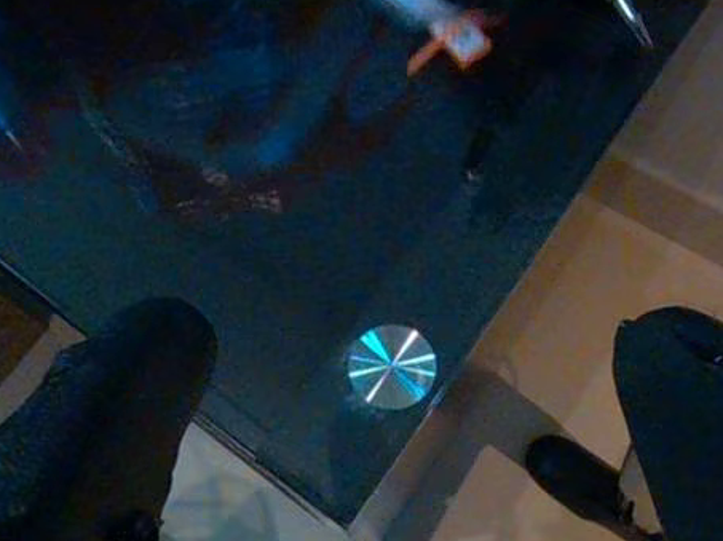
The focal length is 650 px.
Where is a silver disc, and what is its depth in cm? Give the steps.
Pixel: (393, 364)
Endpoints: (348, 367), (436, 367)
Span in the image = 436 - 348 = 88 px
Actual span ~ 2.8 cm
Distance = focal length * actual span / span in the image = 650 * 2.8 / 88 = 20.7 cm
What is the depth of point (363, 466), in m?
0.198
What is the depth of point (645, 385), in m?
0.092
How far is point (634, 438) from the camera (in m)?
0.096
